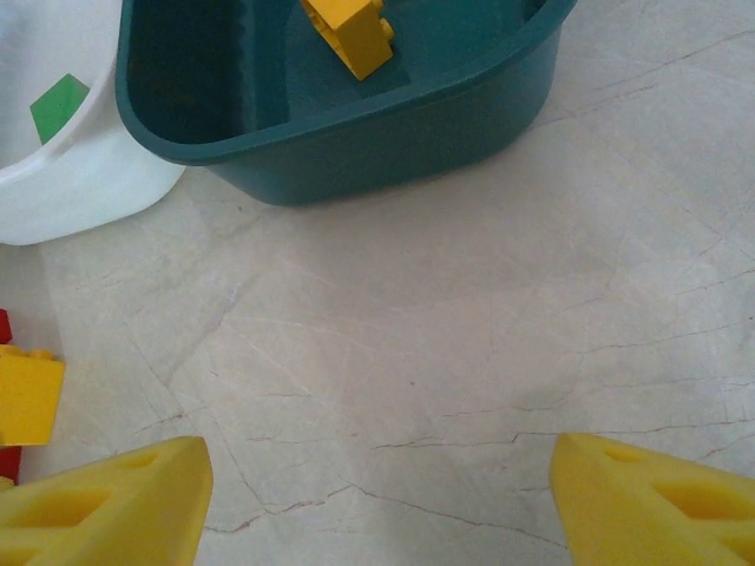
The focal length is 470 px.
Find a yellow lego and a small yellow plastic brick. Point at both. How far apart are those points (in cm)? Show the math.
Yellow lego: pixel (352, 26), depth ≈ 18.7 cm
Small yellow plastic brick: pixel (30, 376), depth ≈ 21.0 cm
Offset across the image ≈ 20.9 cm
Depth offset = 21.0 - 18.7 = 2.3 cm
Straight-line distance = √(offset across the image² + depth offset²) = √(20.9² + 2.3²) = 21.0 cm
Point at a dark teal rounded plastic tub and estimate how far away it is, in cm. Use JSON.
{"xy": [234, 89], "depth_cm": 22.8}
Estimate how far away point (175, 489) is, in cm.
7.9
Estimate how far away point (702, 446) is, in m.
0.14
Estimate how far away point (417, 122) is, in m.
0.14
